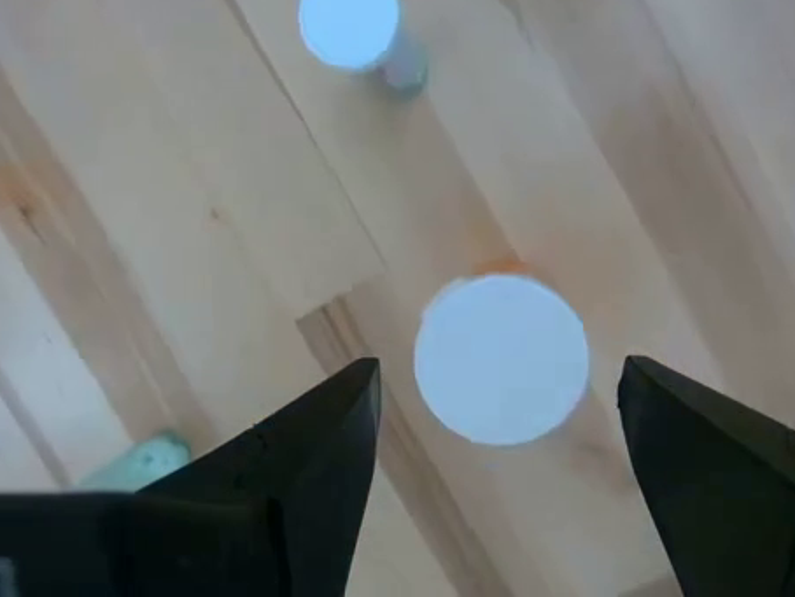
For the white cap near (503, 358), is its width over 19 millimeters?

Yes

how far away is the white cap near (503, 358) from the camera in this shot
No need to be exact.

6 inches

